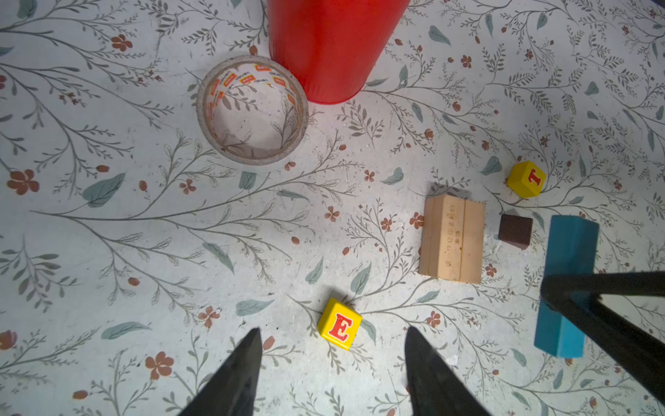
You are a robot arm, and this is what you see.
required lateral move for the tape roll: left
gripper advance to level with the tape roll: 17.4 centimetres
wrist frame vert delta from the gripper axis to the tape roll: 6.4 centimetres up
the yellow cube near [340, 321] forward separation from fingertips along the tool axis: 7.7 centimetres
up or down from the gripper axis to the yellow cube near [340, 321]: down
